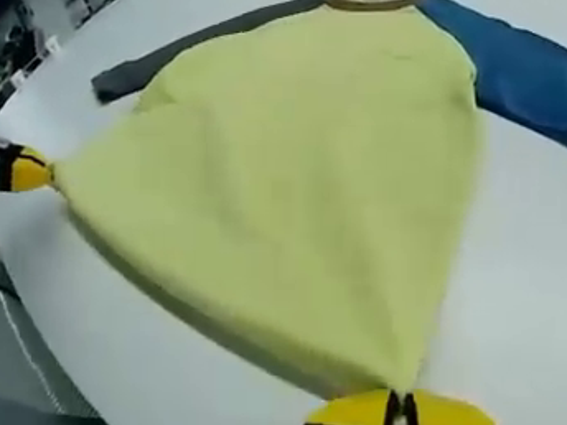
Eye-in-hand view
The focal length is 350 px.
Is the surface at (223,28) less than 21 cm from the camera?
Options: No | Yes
No
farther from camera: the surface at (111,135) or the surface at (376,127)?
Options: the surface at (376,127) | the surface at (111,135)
the surface at (111,135)
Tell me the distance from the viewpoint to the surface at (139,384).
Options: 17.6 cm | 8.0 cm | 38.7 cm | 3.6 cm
17.6 cm
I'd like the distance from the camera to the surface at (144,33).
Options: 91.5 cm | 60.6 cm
60.6 cm
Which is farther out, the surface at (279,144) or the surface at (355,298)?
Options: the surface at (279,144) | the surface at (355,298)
the surface at (279,144)
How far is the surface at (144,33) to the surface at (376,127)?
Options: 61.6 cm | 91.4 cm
61.6 cm
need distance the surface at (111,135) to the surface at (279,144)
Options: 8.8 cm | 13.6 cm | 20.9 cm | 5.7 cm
20.9 cm
